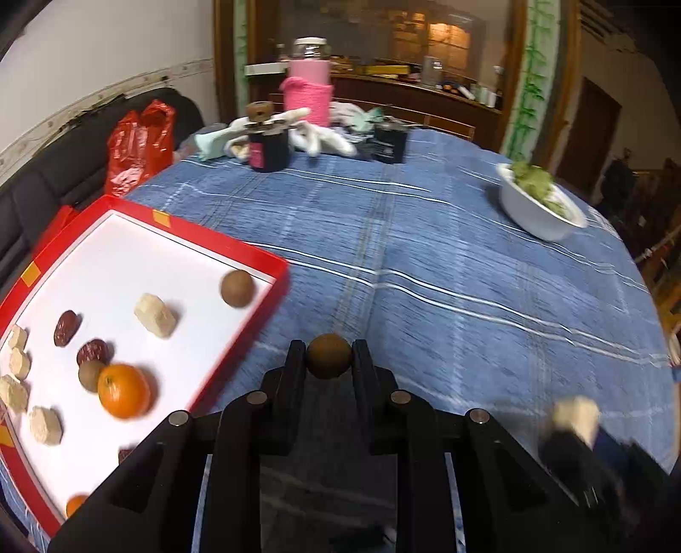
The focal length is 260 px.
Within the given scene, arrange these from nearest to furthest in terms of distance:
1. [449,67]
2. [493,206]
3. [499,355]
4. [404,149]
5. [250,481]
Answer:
[250,481], [499,355], [493,206], [404,149], [449,67]

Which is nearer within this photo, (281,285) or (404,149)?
(281,285)

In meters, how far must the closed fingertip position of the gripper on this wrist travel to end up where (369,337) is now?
0.037

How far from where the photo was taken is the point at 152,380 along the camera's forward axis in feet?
0.405

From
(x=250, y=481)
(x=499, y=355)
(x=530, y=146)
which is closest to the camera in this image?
(x=250, y=481)

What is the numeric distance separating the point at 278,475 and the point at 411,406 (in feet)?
0.263

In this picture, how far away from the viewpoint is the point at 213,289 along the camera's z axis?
17.3 centimetres

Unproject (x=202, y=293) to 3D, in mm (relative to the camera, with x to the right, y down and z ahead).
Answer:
(-88, 10, 170)

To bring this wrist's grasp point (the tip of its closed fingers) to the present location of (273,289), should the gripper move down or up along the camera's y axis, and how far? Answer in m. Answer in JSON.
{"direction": "up", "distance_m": 0.028}

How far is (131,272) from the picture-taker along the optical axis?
0.176 m

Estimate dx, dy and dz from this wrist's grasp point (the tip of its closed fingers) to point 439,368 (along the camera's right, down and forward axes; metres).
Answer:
(0.069, 0.020, 0.014)

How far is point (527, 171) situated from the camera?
0.254 meters

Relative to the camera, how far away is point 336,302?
175 mm

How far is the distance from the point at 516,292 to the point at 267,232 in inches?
9.01

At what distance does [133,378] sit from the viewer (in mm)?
103

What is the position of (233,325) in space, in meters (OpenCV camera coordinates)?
(-0.059, 0.029, 0.156)

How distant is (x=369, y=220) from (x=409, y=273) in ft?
0.228

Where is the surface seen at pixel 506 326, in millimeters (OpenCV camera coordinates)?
(138, 37, 166)

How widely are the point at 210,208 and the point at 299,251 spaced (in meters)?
0.116

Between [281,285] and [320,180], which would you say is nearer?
[281,285]

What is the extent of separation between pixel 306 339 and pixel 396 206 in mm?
174

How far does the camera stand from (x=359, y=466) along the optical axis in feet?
0.345

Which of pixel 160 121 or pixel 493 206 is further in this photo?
pixel 160 121

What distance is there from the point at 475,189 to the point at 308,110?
0.259 metres

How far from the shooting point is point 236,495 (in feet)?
0.131

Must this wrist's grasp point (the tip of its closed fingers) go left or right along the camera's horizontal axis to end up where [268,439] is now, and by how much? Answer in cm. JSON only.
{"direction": "left", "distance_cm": 1.7}

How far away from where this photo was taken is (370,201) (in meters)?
0.262
